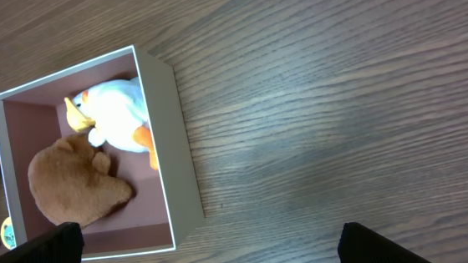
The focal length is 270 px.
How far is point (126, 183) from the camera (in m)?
0.34
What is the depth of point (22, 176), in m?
0.31
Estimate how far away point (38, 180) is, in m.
0.29
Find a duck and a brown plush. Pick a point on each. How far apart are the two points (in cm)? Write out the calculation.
Duck: pixel (107, 107), depth: about 27.4 cm
Brown plush: pixel (76, 191), depth: about 29.3 cm
Offset across the image: about 9.8 cm
Depth offset = 29.3 - 27.4 = 1.9 cm
Straight-line distance = sqrt(offset across the image^2 + depth offset^2) = sqrt(9.8^2 + 1.9^2) = 10.0 cm
